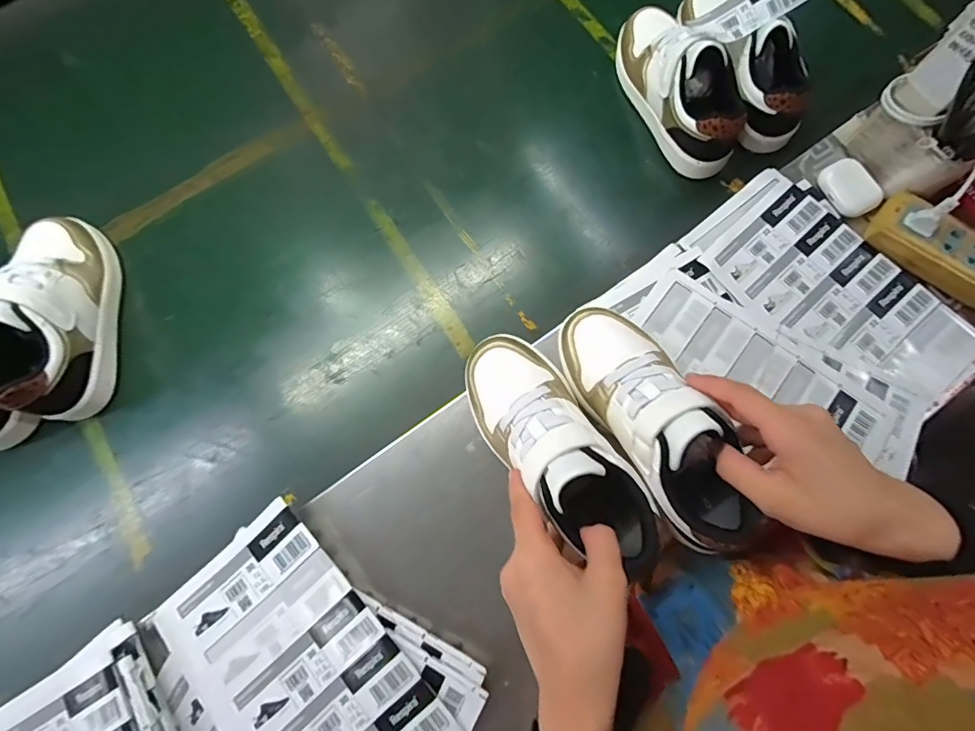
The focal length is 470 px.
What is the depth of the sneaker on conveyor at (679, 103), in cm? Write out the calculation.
Edge pixels: (633, 12), (727, 163)
Actual size across the view ≈ 19.3 cm
Size in the image = √((727 - 633)² + (163 - 12)²) = 178 px
Distance from the camera = focal length · actual size / size in the image = 470 · 19.3 / 178 = 51.0 cm
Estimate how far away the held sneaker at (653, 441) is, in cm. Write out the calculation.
Edge pixels: (583, 307), (750, 543)
Actual size across the view ≈ 22.2 cm
Size in the image = √((750 - 583)² + (543 - 307)²) = 289 px
Distance from the camera = focal length · actual size / size in the image = 470 · 22.2 / 289 = 36.1 cm
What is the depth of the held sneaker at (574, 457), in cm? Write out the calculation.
Edge pixels: (476, 345), (651, 572)
Actual size across the view ≈ 22.1 cm
Size in the image = √((651 - 476)² + (572 - 345)²) = 287 px
Distance from the camera = focal length · actual size / size in the image = 470 · 22.1 / 287 = 36.2 cm
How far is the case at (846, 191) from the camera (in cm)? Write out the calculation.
Edge pixels: (831, 163), (869, 212)
Actual size across the view ≈ 6.2 cm
Size in the image = √((869 - 831)² + (212 - 163)²) = 62 px
Distance from the camera = focal length · actual size / size in the image = 470 · 6.2 / 62 = 47.0 cm
